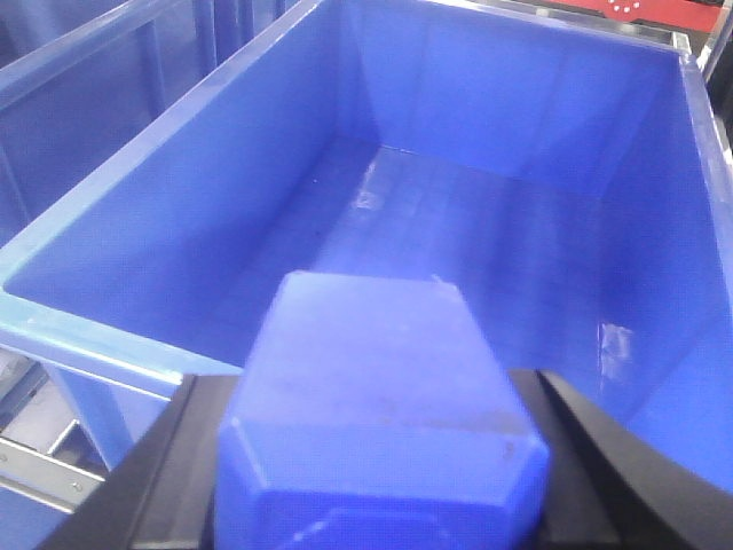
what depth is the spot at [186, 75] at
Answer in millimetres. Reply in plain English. The spot at [186, 75] has a depth from the camera of 573 millimetres.
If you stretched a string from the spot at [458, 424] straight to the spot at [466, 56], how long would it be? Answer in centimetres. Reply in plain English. The segment joining the spot at [458, 424] and the spot at [466, 56] has a length of 53.8 centimetres.
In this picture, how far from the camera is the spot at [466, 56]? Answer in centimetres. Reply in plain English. The camera is separated from the spot at [466, 56] by 55.6 centimetres.
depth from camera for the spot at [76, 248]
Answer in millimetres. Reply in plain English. The camera sees the spot at [76, 248] at a depth of 289 millimetres.
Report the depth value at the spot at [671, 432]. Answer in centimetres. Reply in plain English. Seen from the camera, the spot at [671, 432] lies at a depth of 30.9 centimetres.
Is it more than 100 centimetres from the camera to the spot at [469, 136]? No.
